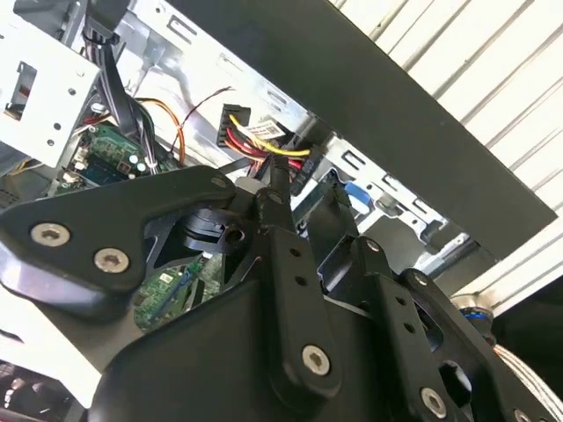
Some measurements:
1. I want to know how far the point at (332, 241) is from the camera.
approximately 12.7 centimetres
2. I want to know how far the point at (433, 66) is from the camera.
approximately 30.4 centimetres
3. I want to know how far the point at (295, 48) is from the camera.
approximately 13.5 centimetres
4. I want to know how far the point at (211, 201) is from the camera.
approximately 10.3 centimetres
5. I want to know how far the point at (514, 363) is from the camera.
approximately 60.6 centimetres
